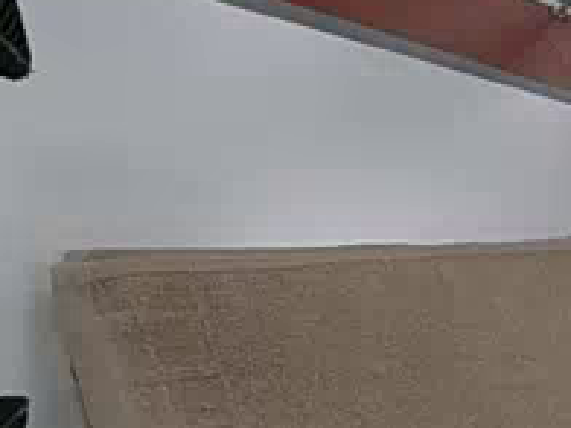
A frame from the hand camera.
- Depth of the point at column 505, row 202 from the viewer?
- ~50.2 centimetres.
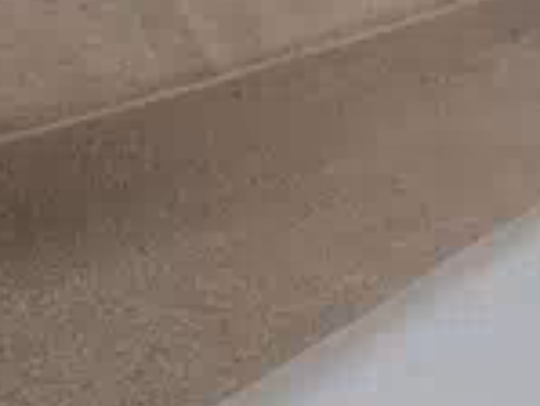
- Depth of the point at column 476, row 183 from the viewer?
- ~42.3 centimetres.
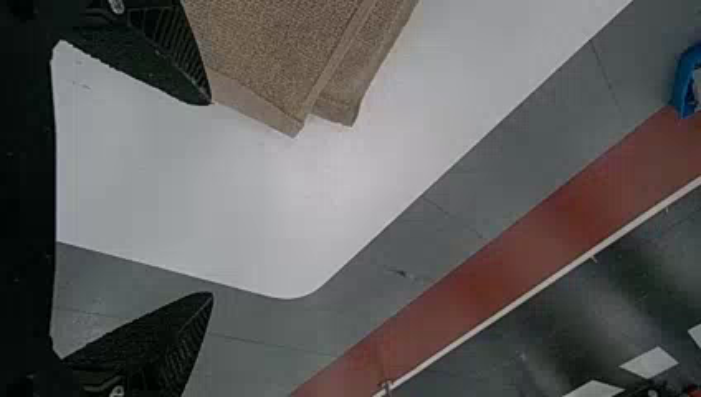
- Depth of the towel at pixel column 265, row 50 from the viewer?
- ~21.8 centimetres.
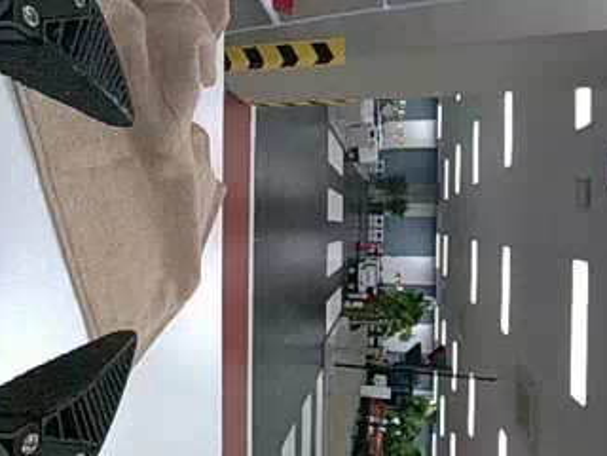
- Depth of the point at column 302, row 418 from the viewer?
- ~483.9 centimetres.
